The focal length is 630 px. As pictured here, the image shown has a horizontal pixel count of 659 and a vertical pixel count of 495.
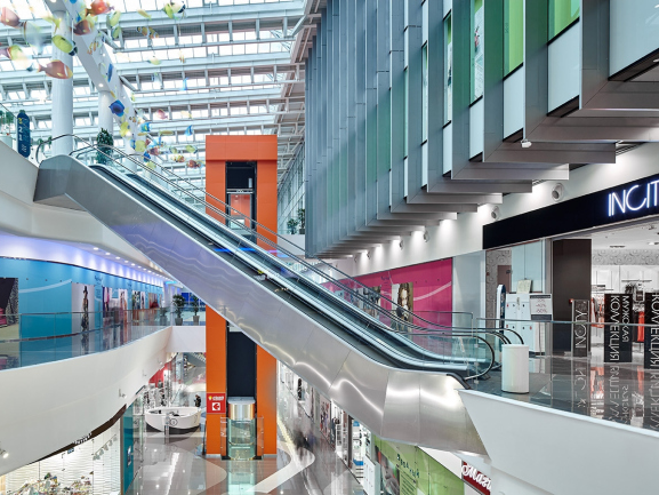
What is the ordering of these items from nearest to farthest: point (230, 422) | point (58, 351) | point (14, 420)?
point (14, 420)
point (58, 351)
point (230, 422)

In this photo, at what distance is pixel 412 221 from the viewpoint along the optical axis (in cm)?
1649

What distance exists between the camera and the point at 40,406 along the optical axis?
33.6 feet

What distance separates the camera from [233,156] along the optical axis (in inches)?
887

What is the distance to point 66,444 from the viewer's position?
37.0 feet

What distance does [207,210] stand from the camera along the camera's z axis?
48.1 ft

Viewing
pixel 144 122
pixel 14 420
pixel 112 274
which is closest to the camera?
pixel 14 420

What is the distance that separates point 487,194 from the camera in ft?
40.4

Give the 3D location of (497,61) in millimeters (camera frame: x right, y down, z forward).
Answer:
(2558, -2836, 9517)

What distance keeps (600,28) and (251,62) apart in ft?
78.9

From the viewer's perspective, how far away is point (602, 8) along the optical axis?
6.43 m

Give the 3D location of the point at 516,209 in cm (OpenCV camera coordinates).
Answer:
(369, -74, 1230)

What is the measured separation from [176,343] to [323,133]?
1059cm

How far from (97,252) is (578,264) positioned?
65.8 feet

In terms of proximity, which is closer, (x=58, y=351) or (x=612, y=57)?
(x=612, y=57)

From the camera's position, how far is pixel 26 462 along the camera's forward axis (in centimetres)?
984

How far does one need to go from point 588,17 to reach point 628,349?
11.7 ft

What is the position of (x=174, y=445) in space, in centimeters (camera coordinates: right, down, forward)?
(-595, 757, 2409)

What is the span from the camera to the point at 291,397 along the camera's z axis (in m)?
38.9

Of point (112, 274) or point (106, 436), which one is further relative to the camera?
point (112, 274)

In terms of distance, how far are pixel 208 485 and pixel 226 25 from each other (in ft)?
57.7

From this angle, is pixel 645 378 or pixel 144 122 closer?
pixel 645 378

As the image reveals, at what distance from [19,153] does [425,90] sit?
915cm
